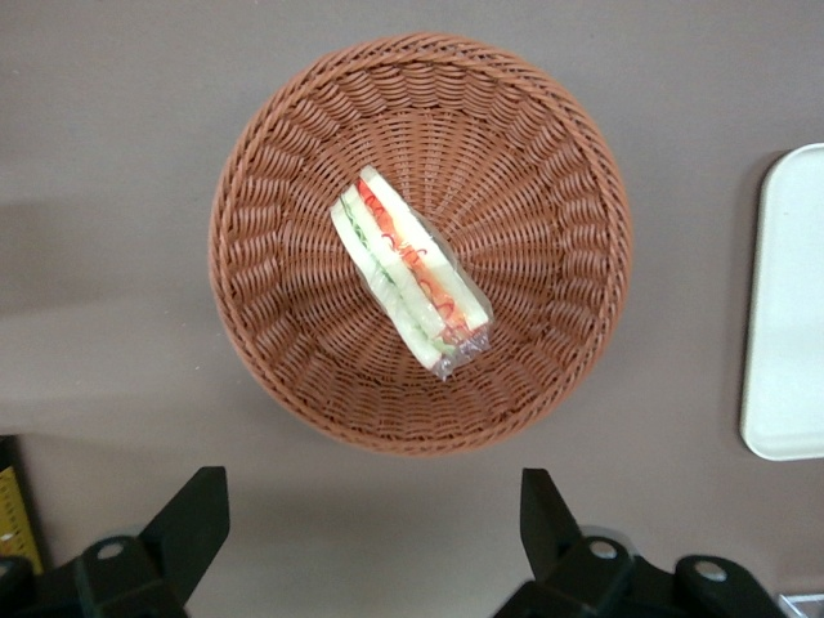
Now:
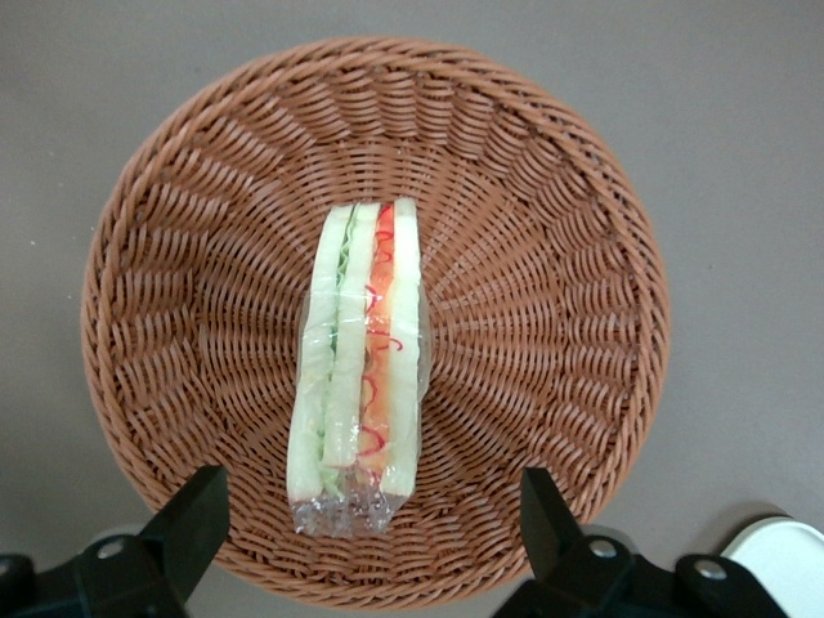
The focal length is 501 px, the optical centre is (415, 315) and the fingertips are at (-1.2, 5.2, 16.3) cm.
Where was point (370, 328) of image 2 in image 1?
[402, 255]
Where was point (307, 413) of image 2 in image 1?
[403, 323]
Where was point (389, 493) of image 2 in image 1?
[476, 328]
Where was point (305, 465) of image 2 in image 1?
[422, 346]
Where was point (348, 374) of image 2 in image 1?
[407, 286]
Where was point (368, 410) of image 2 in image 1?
[433, 296]
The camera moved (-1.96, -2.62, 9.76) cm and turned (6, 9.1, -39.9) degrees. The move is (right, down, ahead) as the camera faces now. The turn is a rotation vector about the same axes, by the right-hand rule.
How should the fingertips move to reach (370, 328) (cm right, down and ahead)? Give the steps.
Same point in image 1: (402, 255)
Lens distortion: small
With the camera's turn undone = (402, 255) rotated by (-6, -9.1, 39.9) degrees = (352, 282)
Shift in y = 282 - 328 = -46 px
Pixels from centre = 282 - 315 = -33 px
Depth = (focal length × move down - pixels from centre × move ahead) / shift = (501 × (-2.62) - (-33) × 9.76) / (-46) = (-1312.62 - (-322.08)) / (-46) = -990.54 / (-46) = 21.5 cm
Right of the camera = (x - centre x) × depth / focal length = (370 - 415) × 21.5 / 501 = -1.9 cm
Down from the camera = (y - centre y) × depth / focal length = (328 - 315) × 21.5 / 501 = 0.6 cm
Offset = (right, down, depth) - fingertips = (-1.9, 0.6, 21.5) - (-1.2, 5.2, 16.3) = (-0.7, -4.6, 5.2) cm
If I closed now, would that point be between the fingertips? no
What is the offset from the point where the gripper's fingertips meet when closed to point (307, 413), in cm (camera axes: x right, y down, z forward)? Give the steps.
Same point in image 1: (403, 323)
Lens distortion: small
With the camera's turn undone = (403, 323) rotated by (-6, -9.1, 39.9) degrees = (308, 335)
Shift in y = 335 - 413 = -78 px
Pixels from centre = 335 - 315 = 20 px
Depth = (focal length × move down - pixels from centre × move ahead) / shift = (501 × (-2.62) - 20 × 9.76) / (-78) = (-1312.62 - 195.2) / (-78) = -1507.82 / (-78) = 19.3 cm
Right of the camera = (x - centre x) × depth / focal length = (307 - 415) × 19.3 / 501 = -4.2 cm
Down from the camera = (y - centre y) × depth / focal length = (413 - 315) × 19.3 / 501 = 3.8 cm
Offset = (right, down, depth) - fingertips = (-4.2, 3.8, 19.3) - (-1.2, 5.2, 16.3) = (-3.0, -1.4, 3.0) cm
If I closed now, would that point be between the fingertips? no
